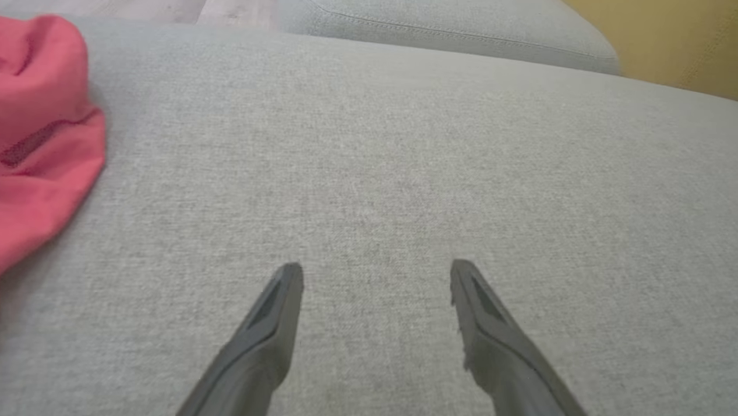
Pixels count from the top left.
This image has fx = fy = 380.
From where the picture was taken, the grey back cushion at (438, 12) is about 22.4 inches away.
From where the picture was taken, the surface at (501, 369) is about 2.8 inches away.
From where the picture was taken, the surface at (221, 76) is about 9.4 inches away.
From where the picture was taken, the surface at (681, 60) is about 23.7 inches away.
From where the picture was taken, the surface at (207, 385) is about 2.6 inches away.
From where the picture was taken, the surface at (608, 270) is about 6.6 inches away.
